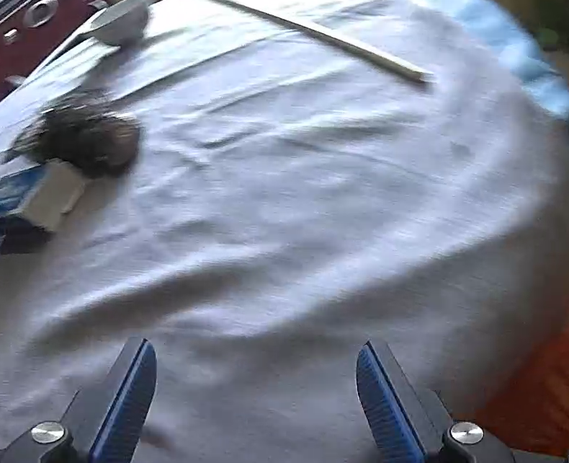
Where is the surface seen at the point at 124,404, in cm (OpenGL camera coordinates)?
(-3.4, -3.8, -8.7)

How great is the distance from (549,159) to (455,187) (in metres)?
0.06

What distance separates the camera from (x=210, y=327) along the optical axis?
0.22 m

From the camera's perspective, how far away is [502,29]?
323 mm

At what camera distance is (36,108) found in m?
0.57

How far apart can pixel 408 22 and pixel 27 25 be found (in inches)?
33.96

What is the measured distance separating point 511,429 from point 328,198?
170 mm

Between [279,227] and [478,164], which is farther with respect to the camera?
[279,227]

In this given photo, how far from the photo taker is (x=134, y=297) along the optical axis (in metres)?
0.25

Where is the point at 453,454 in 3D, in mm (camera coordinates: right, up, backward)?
(32, -41, -71)

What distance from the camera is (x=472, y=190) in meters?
0.21

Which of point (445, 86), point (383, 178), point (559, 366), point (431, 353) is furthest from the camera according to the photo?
point (445, 86)

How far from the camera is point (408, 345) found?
0.18 meters

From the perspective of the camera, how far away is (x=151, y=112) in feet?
1.32

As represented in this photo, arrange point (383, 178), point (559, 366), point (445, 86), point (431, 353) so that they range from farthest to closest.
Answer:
point (445, 86) → point (383, 178) → point (559, 366) → point (431, 353)

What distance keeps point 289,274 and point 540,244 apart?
4.95 inches

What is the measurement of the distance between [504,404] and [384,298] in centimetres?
8.7

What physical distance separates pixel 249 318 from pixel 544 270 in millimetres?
144

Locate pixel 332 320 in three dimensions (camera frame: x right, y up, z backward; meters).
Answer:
(0.022, -0.040, -0.195)

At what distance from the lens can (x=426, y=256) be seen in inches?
7.82

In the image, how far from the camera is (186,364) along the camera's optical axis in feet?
0.68

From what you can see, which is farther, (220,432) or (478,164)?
(478,164)
